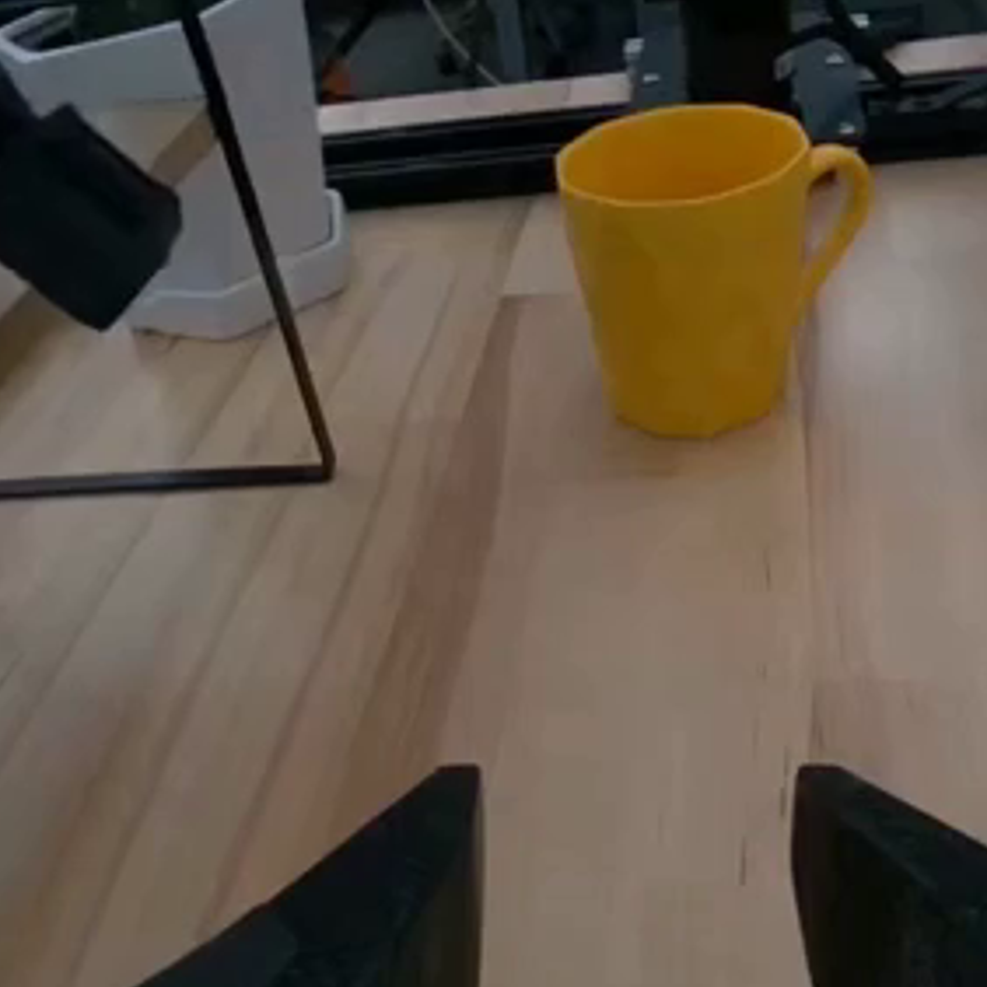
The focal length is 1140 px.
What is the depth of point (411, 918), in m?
0.073
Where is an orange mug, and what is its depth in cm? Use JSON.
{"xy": [694, 257], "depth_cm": 37.8}
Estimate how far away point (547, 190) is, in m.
0.627
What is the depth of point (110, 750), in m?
0.360
